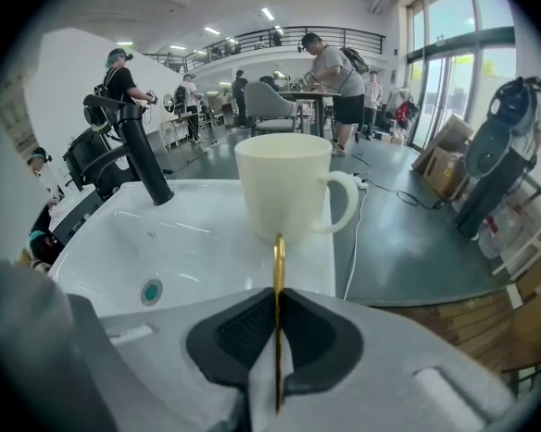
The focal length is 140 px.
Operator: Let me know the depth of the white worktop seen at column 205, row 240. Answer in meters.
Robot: Approximately 0.175 meters.
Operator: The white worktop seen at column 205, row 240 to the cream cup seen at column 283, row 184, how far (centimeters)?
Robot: Approximately 13.2 centimeters.
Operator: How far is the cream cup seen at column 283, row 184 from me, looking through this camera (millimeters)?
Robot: Approximately 104 millimeters.
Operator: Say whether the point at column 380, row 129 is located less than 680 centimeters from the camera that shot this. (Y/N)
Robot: Y.
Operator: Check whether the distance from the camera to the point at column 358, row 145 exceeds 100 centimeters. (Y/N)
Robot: Y.
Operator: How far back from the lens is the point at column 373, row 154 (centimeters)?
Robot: Approximately 180.7 centimeters.
